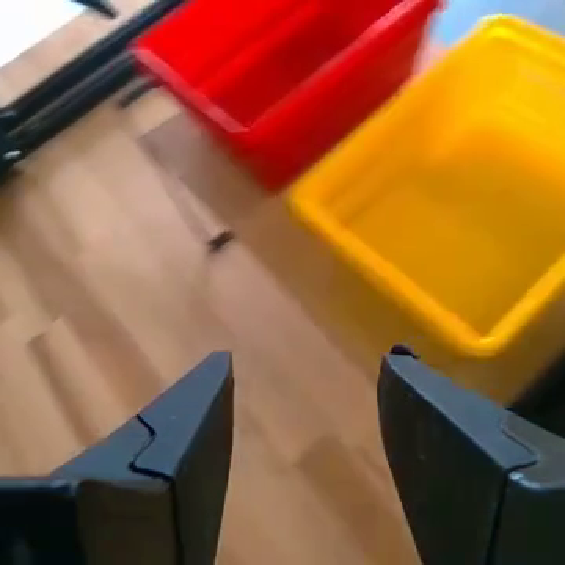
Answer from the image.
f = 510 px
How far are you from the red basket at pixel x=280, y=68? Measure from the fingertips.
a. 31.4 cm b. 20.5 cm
a. 31.4 cm
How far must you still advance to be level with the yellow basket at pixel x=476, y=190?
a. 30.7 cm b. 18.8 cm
b. 18.8 cm
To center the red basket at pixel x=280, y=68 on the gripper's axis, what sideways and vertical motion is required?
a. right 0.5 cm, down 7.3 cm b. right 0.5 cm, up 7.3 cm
b. right 0.5 cm, up 7.3 cm
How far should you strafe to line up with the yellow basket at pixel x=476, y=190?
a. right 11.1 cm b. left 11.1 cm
a. right 11.1 cm
